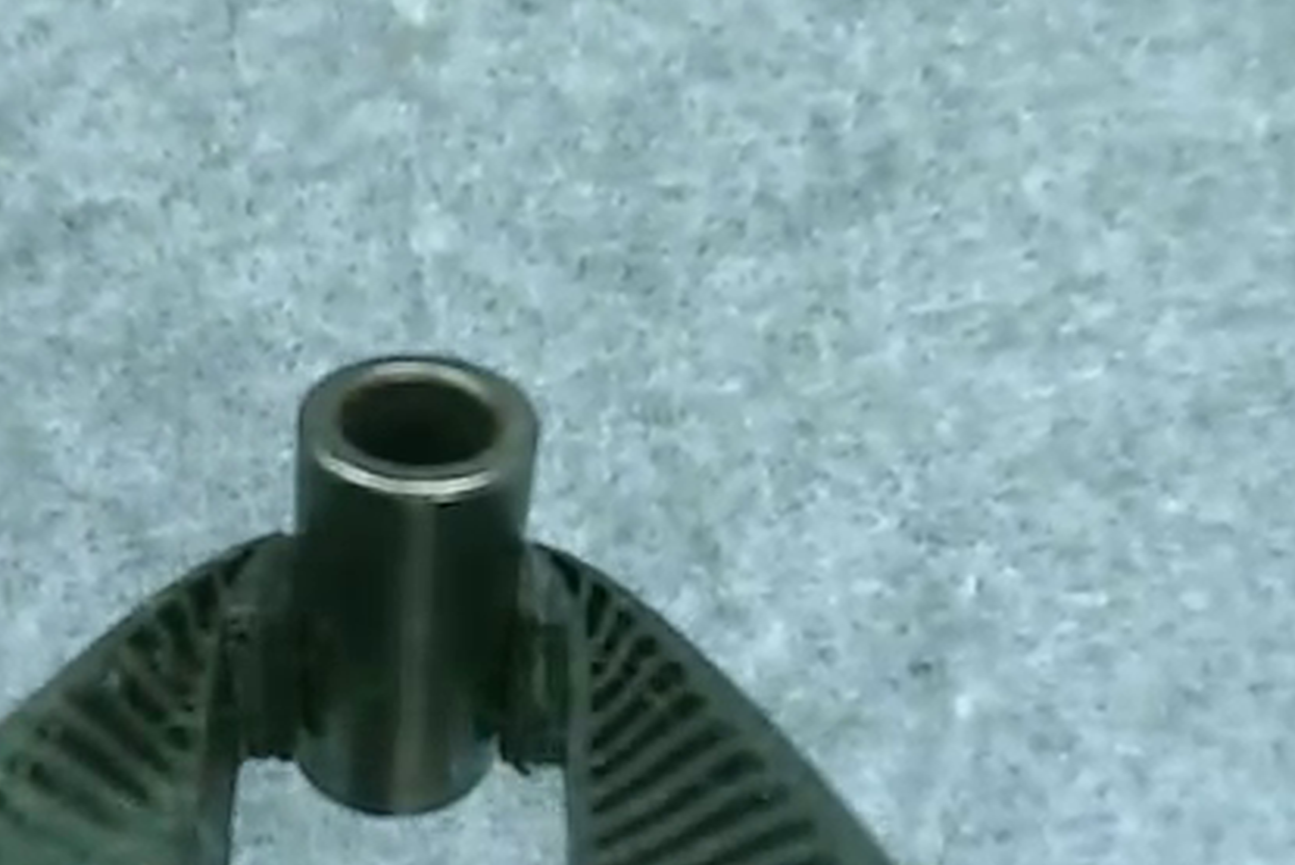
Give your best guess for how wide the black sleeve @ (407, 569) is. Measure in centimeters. The real-world width of the black sleeve @ (407, 569) is close to 1.7 centimeters.
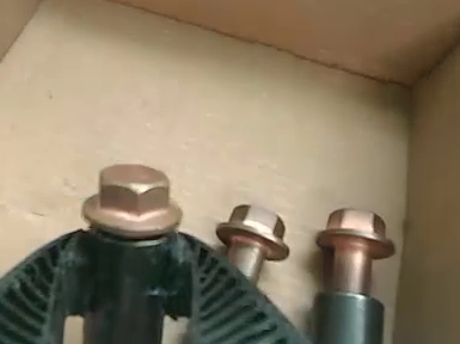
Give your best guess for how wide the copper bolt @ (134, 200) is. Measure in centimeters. The real-world width of the copper bolt @ (134, 200) is close to 1.8 centimeters.
